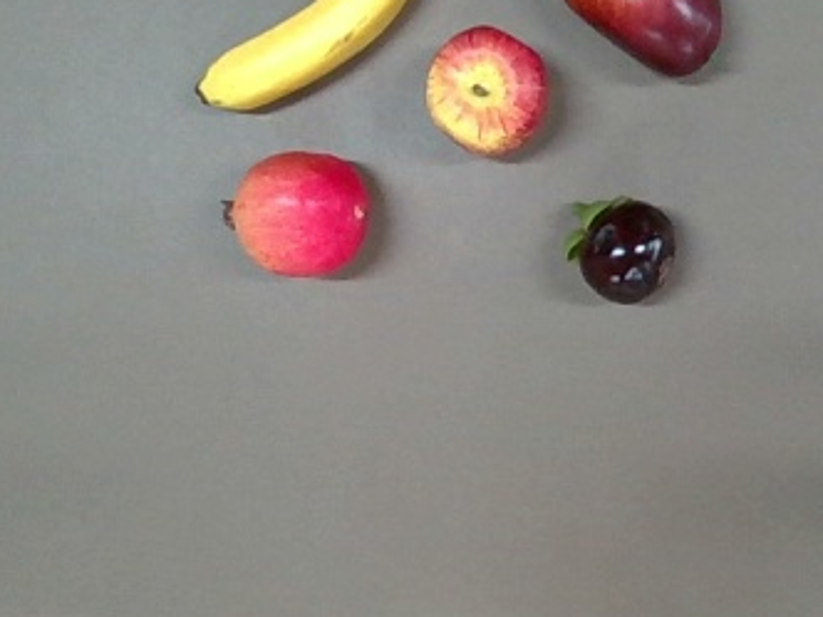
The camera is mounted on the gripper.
width of the plain pinkish-red round fruit located at 298,209 more than 5.1 in? Answer yes or no.
Answer:
No
Locate the streaked red apple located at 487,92 first; is the banana on its left or right side in the image?
Answer:
Left
With respect to the picture, does the banana head down or up to reach the plain pinkish-red round fruit located at 298,209?
Answer:
Down
To reach the plain pinkish-red round fruit located at 298,209, which way would the streaked red apple need to slide across the image, right or left?
Answer:
Left
